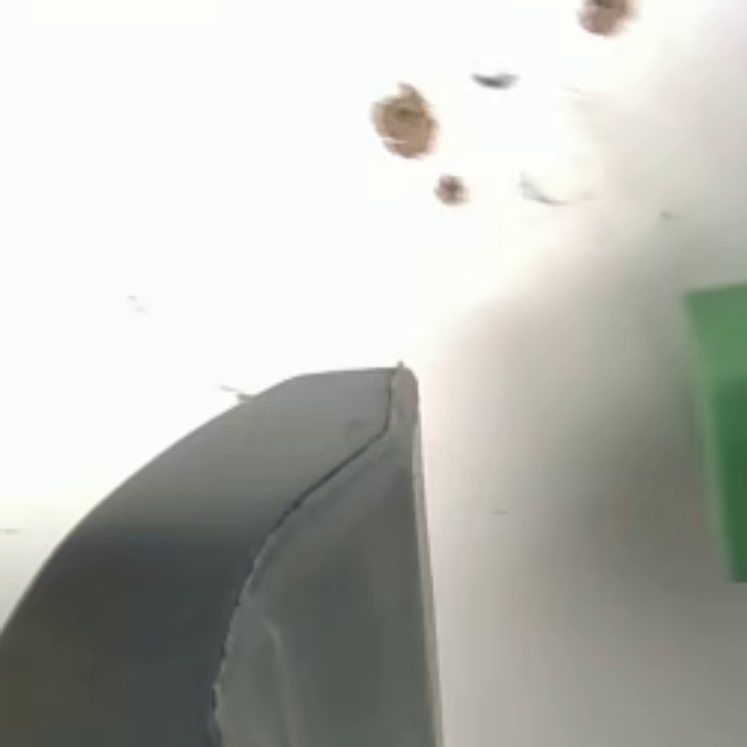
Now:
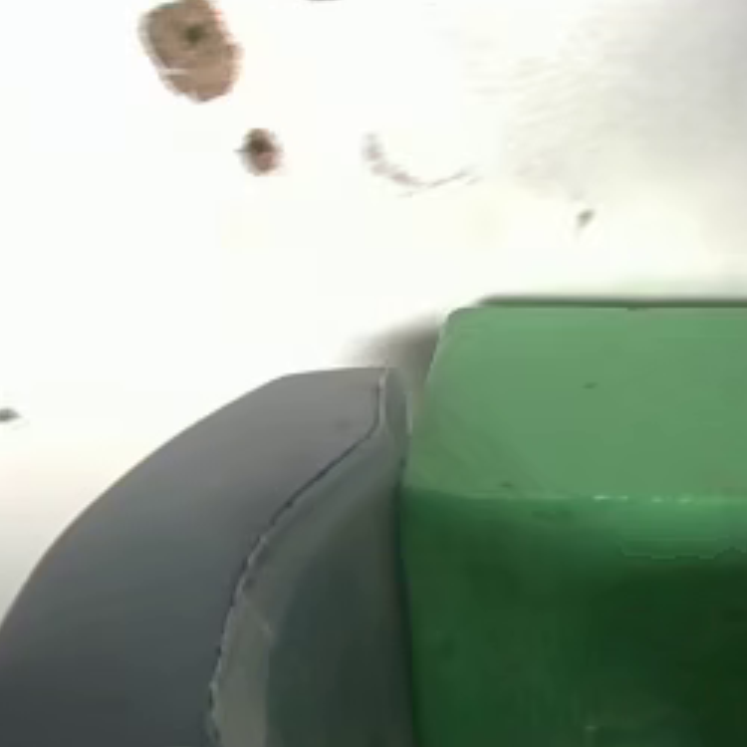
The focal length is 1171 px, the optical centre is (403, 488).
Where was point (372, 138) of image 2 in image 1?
[524, 175]
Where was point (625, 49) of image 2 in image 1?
[692, 107]
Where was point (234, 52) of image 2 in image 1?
[434, 125]
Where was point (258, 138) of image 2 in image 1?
[449, 182]
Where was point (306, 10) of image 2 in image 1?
[485, 96]
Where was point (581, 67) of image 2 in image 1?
[664, 120]
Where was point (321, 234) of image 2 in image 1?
[489, 243]
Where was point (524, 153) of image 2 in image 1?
[628, 178]
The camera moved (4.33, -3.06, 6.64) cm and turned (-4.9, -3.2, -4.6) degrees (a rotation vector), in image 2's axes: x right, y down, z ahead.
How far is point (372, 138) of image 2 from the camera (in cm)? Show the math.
Match in image 1: (524, 175)
Lens distortion: small
Without the rotation = (524, 175) rotated by (4.9, 3.2, 4.6) degrees = (624, 76)
Shift in x = 624 - 372 = 252 px
Pixels from centre = 624 - 403 = 221 px
Depth = (focal length × move right - pixels from centre × move ahead) / shift = (1171 × 4.33 - 221 × 6.64) / 252 = (5070.43 - 1467.44) / 252 = 3602.99 / 252 = 14.3 cm
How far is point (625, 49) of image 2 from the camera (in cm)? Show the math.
Match in image 1: (692, 107)
Lens distortion: small
Without the rotation = (692, 107) rotated by (4.9, 3.2, 4.6) degrees = (808, 14)
Shift in x = 808 - 625 = 183 px
Pixels from centre = 808 - 403 = 405 px
Depth = (focal length × move right - pixels from centre × move ahead) / shift = (1171 × 4.33 - 405 × 6.64) / 183 = (5070.43 - 2689.2) / 183 = 2381.23 / 183 = 13.0 cm
